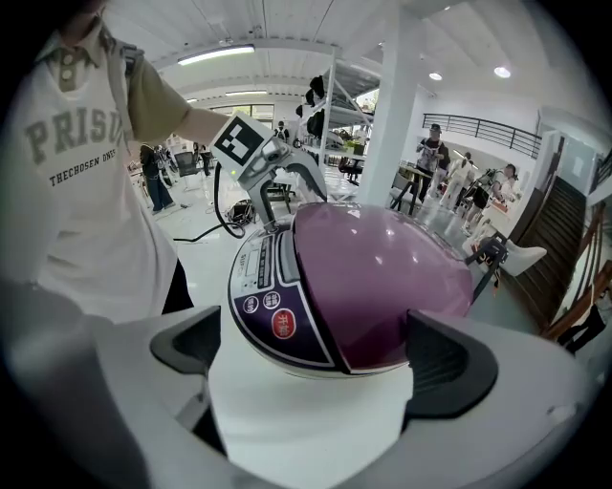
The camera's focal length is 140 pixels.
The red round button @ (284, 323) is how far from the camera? 4.1 inches.
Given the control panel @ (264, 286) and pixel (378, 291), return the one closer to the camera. Pixel (378, 291).
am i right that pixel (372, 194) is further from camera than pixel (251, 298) Yes.
